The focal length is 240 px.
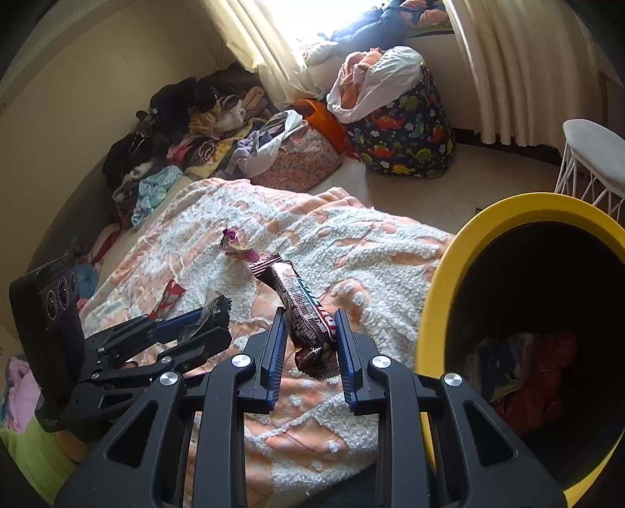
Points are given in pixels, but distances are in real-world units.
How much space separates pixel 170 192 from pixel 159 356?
129.5cm

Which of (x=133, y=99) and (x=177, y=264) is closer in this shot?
(x=177, y=264)

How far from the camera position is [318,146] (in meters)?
1.323

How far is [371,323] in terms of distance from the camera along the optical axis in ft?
0.579

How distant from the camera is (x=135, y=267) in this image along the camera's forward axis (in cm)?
55.8

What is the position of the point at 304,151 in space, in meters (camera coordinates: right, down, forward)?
(-0.036, -0.594, 1.270)

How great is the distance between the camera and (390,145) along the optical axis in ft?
3.081

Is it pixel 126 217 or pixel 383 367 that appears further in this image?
pixel 126 217

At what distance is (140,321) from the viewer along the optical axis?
0.177 metres

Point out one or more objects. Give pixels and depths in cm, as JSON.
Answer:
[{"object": "purple wrapper", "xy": [236, 246], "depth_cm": 30.1}, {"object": "blanket", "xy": [352, 250], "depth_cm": 24.1}, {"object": "black wrapper", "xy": [213, 311], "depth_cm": 15.9}, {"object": "brown candy bar wrapper", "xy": [301, 309], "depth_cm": 11.0}]

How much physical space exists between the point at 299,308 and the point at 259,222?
10.28 inches

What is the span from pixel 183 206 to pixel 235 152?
76.5 centimetres

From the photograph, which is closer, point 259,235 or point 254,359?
point 254,359

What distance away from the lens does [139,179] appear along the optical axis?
1.258m

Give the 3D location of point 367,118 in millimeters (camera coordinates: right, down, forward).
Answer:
(239, -579, 870)

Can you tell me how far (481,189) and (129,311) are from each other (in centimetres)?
126.7

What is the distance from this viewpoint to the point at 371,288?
0.201 meters

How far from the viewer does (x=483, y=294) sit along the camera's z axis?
172mm
